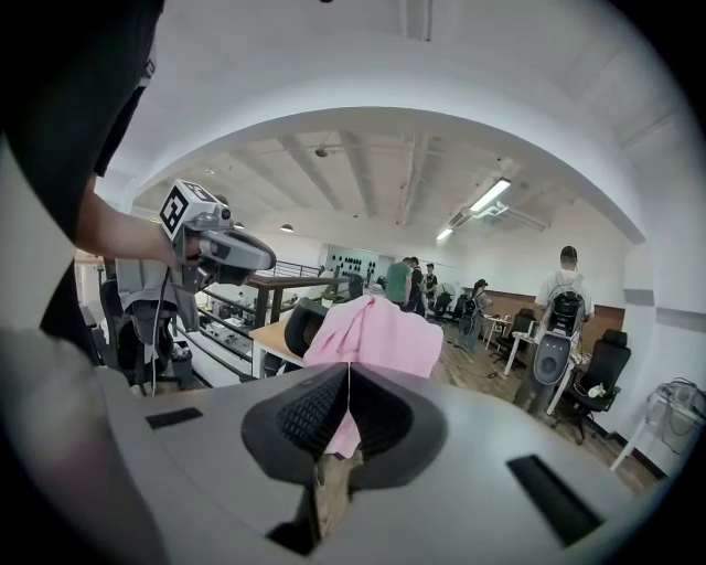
distance from camera to the surface at column 441, row 247 (meters)? Roughly is fine. Format: JSON
Answer:
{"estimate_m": 4.8}
distance from camera to the surface at column 436, row 151 (meters)? Roughly is fine. Format: JSON
Answer:
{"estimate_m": 2.2}
distance from camera to the surface at column 386, row 139 (meters)? Roughly is fine. Format: JSON
Answer:
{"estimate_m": 2.2}
